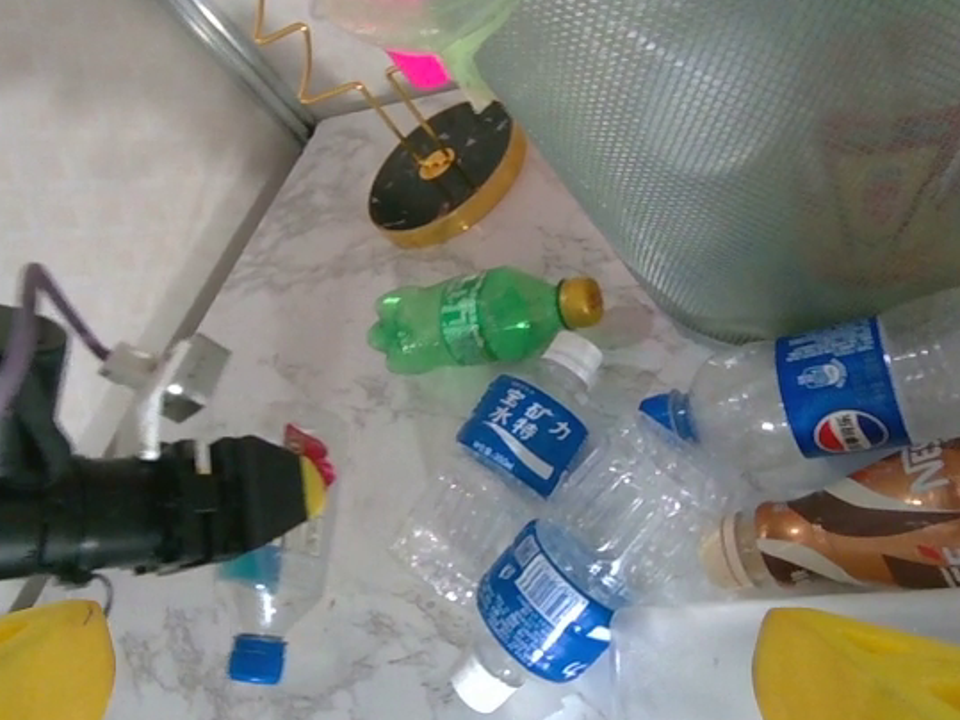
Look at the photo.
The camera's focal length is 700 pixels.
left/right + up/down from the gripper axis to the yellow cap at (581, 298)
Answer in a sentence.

Move the gripper 8.6 cm to the right and 6.1 cm down.

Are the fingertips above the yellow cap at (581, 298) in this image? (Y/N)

N.

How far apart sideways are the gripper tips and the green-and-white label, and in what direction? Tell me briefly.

Approximately 1.6 cm to the right.

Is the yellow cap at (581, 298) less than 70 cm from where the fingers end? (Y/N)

Y

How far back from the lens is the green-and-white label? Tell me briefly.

It's 42.7 cm away.

